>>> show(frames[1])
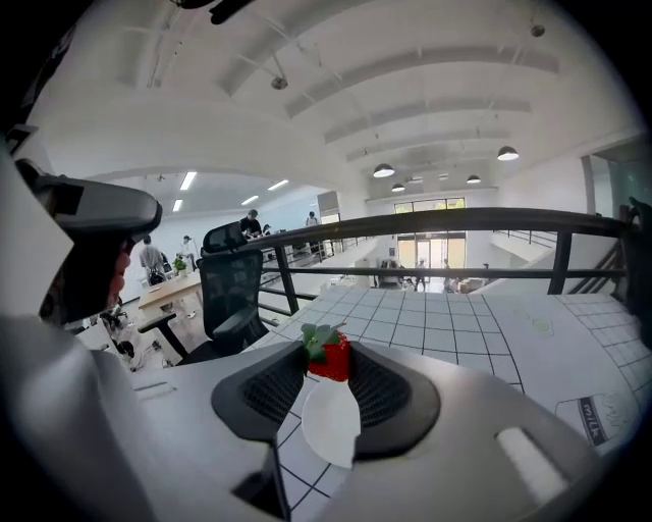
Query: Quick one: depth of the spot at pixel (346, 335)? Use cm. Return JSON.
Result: {"answer_cm": 33.9}
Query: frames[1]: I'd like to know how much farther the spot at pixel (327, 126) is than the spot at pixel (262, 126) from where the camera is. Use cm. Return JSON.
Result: {"answer_cm": 94.9}
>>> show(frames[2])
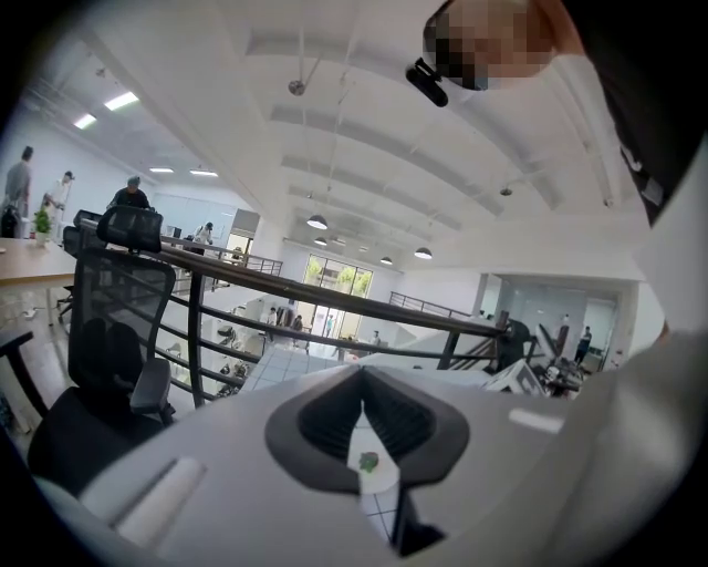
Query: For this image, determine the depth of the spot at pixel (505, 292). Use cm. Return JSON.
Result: {"answer_cm": 432.3}
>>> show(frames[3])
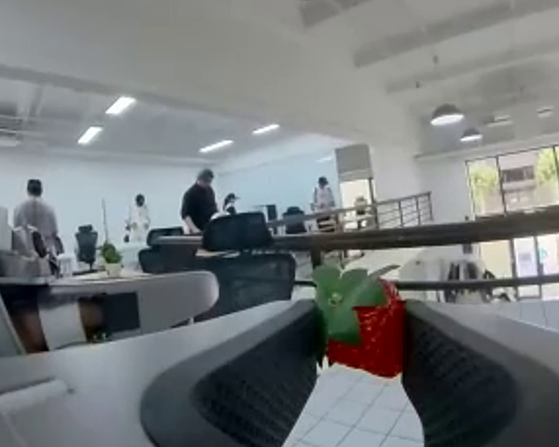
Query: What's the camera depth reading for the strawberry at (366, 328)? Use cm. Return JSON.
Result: {"answer_cm": 10.3}
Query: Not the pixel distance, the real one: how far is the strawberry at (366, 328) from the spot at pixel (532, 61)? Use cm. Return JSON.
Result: {"answer_cm": 659.2}
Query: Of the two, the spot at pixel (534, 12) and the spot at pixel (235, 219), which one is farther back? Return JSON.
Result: {"answer": "spot at pixel (534, 12)"}
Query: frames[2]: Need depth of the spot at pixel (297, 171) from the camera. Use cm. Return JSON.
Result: {"answer_cm": 391.0}
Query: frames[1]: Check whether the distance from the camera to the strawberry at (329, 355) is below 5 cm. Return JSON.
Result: {"answer": false}
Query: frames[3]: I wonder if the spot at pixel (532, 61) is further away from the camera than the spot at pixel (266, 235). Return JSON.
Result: {"answer": true}
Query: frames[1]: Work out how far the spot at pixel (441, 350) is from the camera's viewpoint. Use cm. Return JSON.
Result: {"answer_cm": 23.3}
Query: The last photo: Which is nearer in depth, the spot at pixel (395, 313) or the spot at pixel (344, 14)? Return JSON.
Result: {"answer": "spot at pixel (395, 313)"}
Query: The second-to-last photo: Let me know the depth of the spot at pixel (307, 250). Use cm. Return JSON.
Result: {"answer_cm": 632.8}
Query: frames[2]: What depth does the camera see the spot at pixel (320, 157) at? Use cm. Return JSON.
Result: {"answer_cm": 344.7}
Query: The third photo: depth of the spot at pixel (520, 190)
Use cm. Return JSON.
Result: {"answer_cm": 496.0}
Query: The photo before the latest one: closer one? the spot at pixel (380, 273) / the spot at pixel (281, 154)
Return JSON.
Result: {"answer": "spot at pixel (281, 154)"}
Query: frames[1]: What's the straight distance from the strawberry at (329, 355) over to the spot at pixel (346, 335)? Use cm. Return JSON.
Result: {"answer_cm": 27.4}
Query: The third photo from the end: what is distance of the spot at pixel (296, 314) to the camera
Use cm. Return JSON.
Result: {"answer_cm": 46.2}
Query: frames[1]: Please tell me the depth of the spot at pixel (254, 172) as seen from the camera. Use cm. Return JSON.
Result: {"answer_cm": 229.5}
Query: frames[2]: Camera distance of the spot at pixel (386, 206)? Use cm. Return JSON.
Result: {"answer_cm": 483.8}
